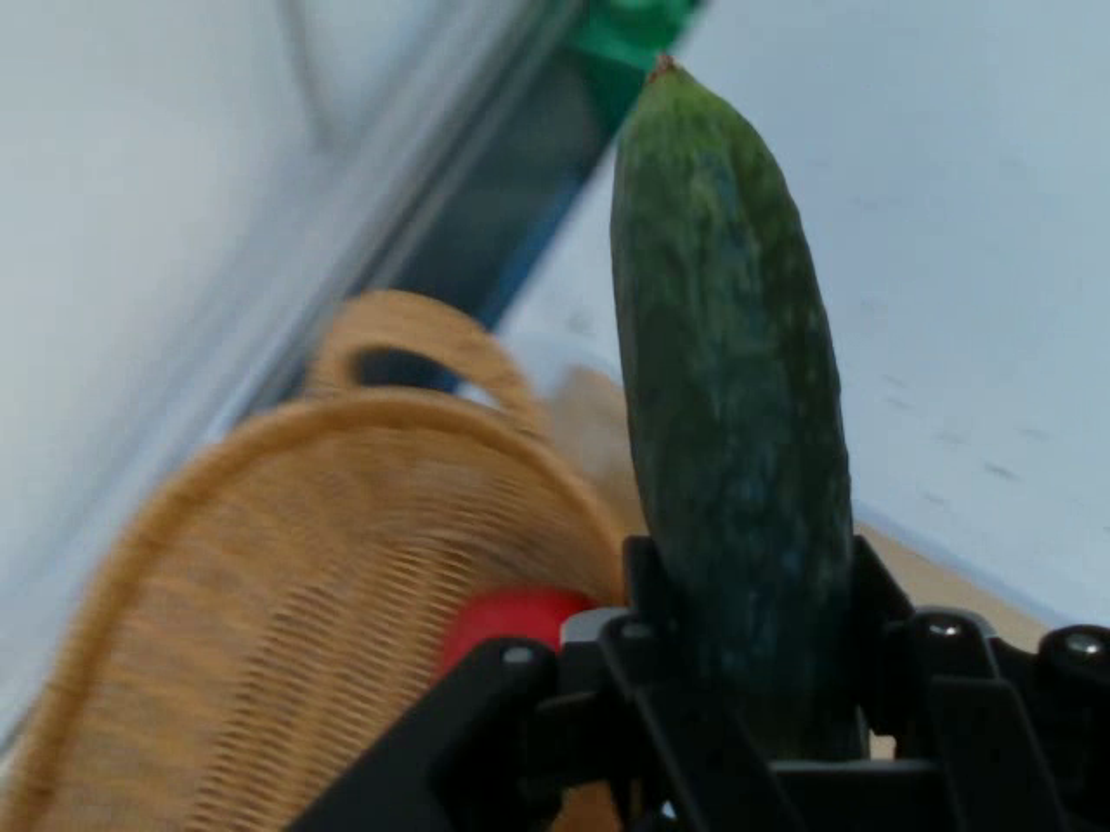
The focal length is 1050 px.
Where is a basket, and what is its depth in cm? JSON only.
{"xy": [262, 591], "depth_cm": 50.7}
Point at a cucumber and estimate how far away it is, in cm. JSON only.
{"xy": [737, 435], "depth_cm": 15.3}
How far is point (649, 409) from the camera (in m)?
0.16
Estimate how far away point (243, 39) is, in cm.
56.6
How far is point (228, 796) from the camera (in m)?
0.48
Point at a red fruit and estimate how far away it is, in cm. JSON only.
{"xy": [512, 621], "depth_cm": 40.8}
